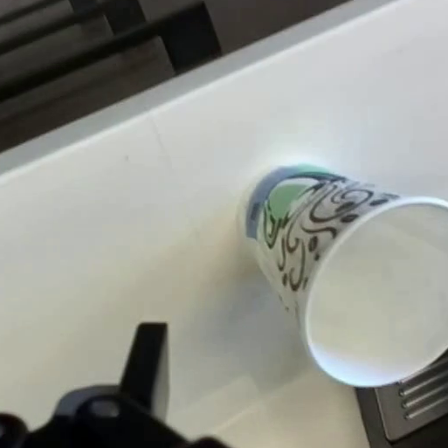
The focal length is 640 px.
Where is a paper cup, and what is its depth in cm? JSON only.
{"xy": [371, 255], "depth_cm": 33.0}
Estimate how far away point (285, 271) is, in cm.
28.5
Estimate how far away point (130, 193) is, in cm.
33.6
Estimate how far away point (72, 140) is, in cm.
32.1
